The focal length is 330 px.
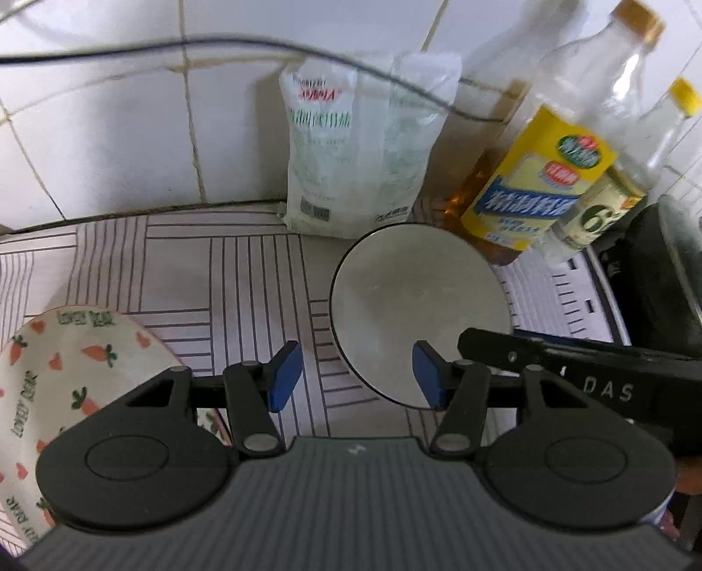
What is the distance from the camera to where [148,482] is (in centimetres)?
4.5

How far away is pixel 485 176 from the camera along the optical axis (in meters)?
0.257

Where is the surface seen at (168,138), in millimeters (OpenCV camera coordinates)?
(-142, -115, 197)

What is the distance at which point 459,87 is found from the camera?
8.03 inches

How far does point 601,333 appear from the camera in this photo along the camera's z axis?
1.047ft

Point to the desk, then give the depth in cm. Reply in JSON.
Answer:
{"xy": [246, 280], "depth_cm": 24.5}

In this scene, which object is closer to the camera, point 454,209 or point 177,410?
point 177,410

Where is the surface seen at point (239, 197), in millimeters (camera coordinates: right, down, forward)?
(-107, -86, 276)

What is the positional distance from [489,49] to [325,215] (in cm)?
17.8

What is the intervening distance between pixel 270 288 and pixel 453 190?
21.0cm

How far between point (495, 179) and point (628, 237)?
0.362m

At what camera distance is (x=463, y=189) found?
288 mm

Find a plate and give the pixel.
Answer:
(66,369)

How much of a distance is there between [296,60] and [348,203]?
10.8 cm

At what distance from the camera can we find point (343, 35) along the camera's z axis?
0.514 ft

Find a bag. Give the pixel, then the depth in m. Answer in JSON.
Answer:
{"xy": [351, 153], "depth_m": 0.199}

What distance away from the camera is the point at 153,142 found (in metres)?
0.195

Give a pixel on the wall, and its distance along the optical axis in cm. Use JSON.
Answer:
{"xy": [109, 131], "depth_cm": 16.8}

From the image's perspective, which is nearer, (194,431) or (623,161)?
(194,431)

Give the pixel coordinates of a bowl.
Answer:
[418, 307]

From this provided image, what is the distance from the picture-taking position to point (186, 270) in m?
0.234

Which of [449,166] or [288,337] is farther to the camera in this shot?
[449,166]
